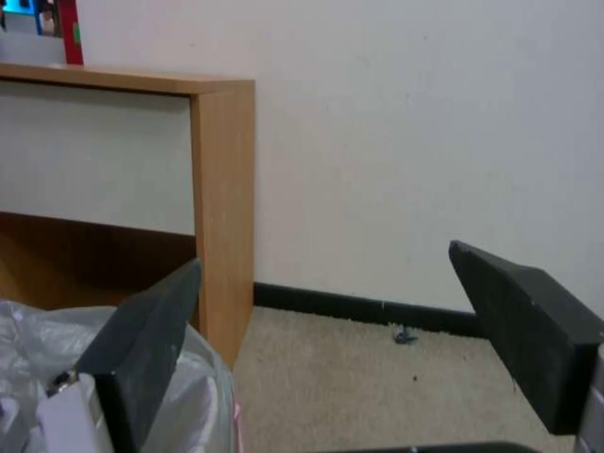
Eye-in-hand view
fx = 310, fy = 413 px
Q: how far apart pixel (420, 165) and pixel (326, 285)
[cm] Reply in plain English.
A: Close to 35.0 centimetres.
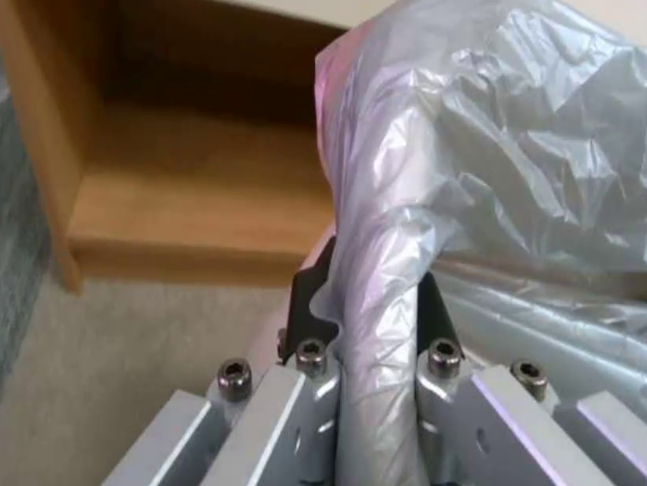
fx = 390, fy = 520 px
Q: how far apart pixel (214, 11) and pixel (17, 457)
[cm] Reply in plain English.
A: Close to 49.0 centimetres.
